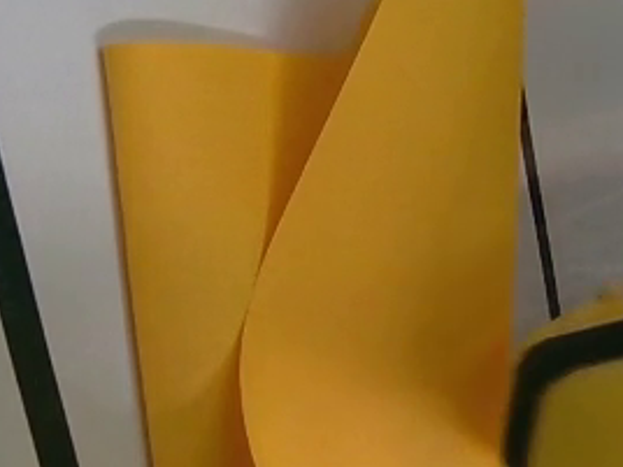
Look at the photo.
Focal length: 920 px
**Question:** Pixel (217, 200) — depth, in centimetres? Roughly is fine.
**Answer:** 10 cm

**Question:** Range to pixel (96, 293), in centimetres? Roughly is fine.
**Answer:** 9 cm

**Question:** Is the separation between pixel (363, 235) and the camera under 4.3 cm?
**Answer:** no

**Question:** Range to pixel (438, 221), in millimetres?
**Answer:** 109 mm

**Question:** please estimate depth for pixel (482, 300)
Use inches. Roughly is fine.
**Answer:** 5 in

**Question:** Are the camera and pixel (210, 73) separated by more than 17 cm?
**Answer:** no

